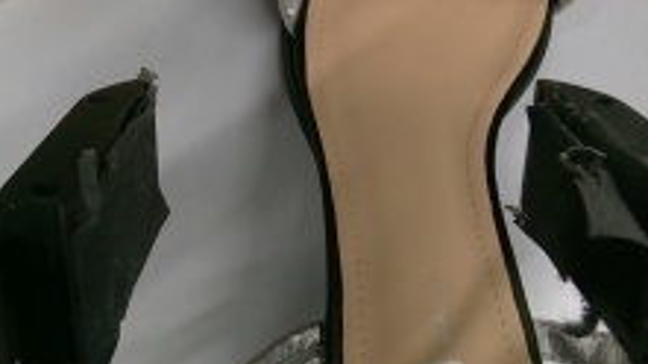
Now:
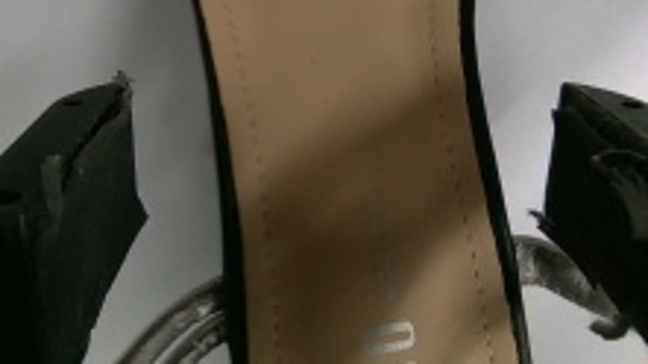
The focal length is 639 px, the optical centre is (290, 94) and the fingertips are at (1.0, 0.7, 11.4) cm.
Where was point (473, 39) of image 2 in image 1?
[501, 183]
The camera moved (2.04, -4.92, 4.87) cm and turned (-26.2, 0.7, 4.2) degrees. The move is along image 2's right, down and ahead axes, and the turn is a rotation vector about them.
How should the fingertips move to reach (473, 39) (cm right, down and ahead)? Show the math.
Same point in image 1: (501, 183)
Lens distortion: small
With the camera's turn undone = (501, 183) rotated by (26.2, -0.7, -4.2) degrees = (497, -133)
Shift in y = -133 - 39 = -172 px
Pixels from centre = -133 - 94 = -227 px
Depth = (focal length * move down - pixels from centre * move ahead) / shift = (639 * (-4.92) - (-227) * 4.87) / (-172) = (-3143.88 - (-1105.49)) / (-172) = -2038.39 / (-172) = 11.9 cm
Right of the camera = (x - centre x) * depth / focal length = (473 - 290) * 11.9 / 639 = 3.4 cm
Down from the camera = (y - centre y) * depth / focal length = (39 - 94) * 11.9 / 639 = -1.0 cm
Offset = (right, down, depth) - fingertips = (3.4, -1.0, 11.9) - (1.0, 0.7, 11.4) = (2.4, -1.7, 0.5) cm
Between the fingers? maybe
